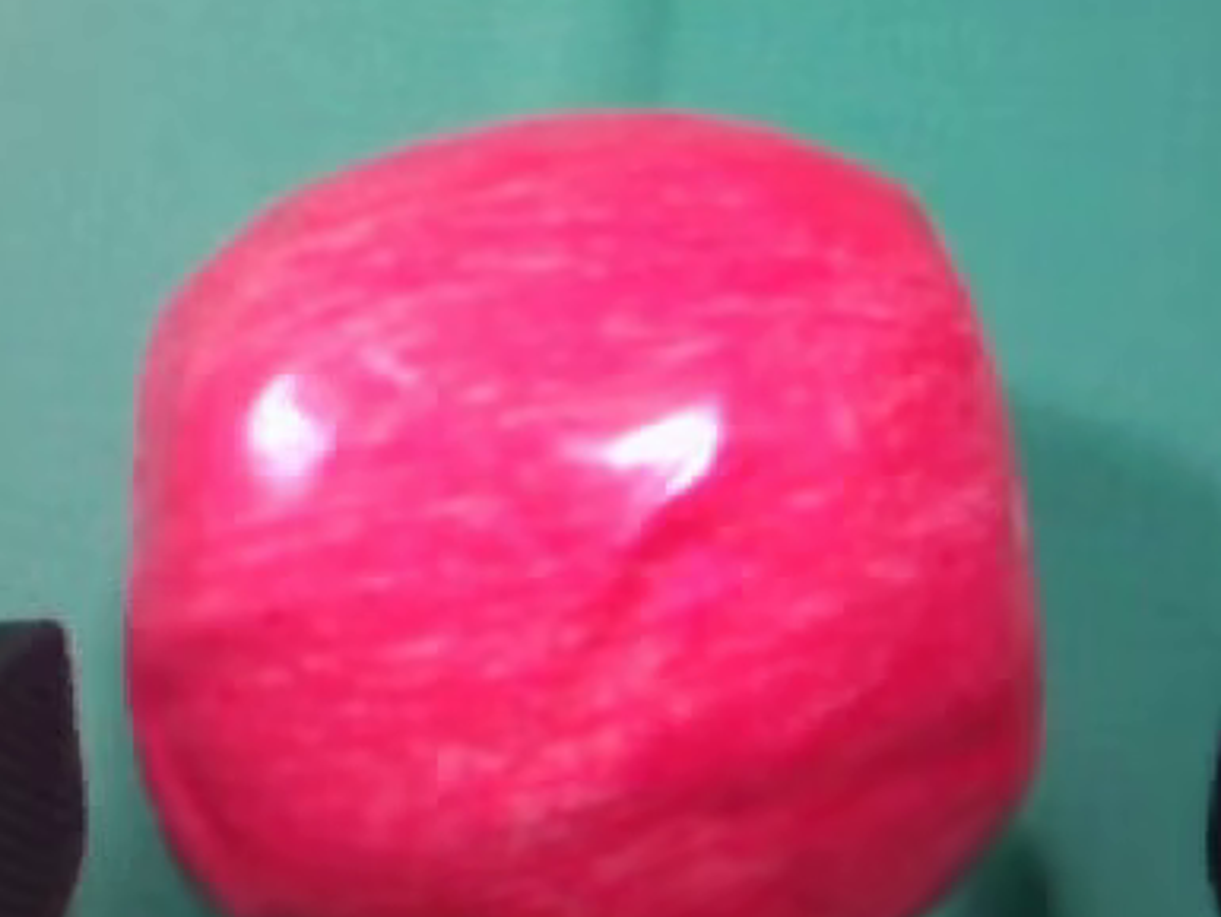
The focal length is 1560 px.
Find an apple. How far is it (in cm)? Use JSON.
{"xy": [578, 579], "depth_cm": 9.8}
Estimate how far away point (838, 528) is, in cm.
10.0
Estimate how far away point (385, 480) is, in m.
0.101
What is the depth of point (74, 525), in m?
0.179
